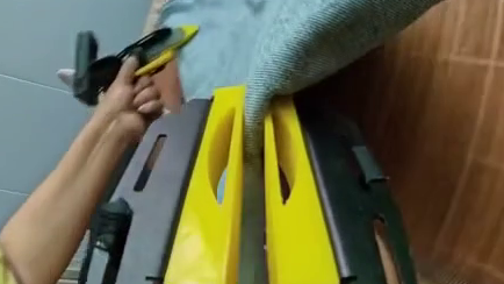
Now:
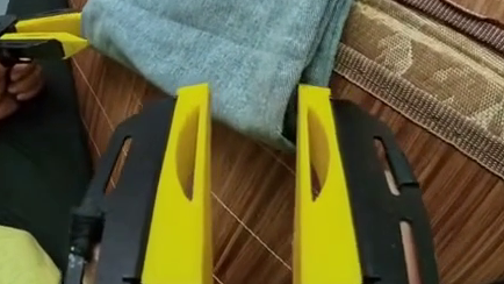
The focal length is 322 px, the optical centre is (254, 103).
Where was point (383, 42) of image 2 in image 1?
out of view
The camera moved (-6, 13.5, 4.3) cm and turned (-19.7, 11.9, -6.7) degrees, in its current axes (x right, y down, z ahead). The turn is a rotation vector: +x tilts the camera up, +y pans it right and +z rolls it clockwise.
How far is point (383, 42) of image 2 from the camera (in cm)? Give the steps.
Same point in image 1: out of view, so can't triangulate
Depth by eye ≈ 15.8 cm
